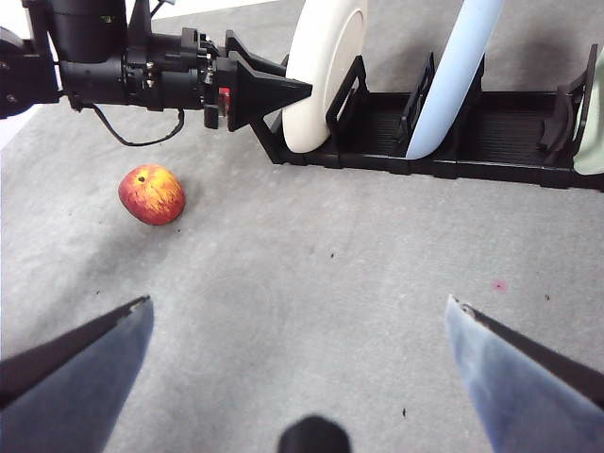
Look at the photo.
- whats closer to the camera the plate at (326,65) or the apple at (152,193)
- the plate
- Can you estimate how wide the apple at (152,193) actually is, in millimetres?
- roughly 80 millimetres
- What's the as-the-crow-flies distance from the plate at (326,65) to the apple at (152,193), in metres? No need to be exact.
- roughly 0.26 metres
